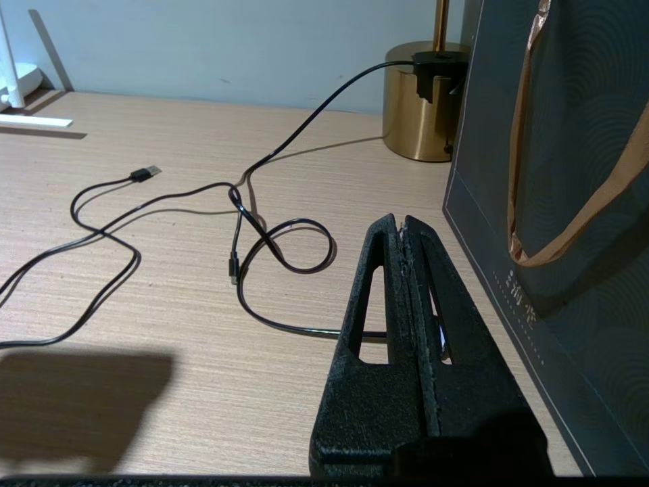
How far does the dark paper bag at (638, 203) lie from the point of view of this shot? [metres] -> Roughly 0.191 metres
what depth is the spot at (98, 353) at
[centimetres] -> Roughly 34.8 centimetres
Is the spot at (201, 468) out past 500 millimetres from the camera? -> No
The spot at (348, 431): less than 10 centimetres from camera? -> Yes
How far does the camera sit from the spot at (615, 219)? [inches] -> Roughly 8.2 inches
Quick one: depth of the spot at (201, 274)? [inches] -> Roughly 16.0 inches
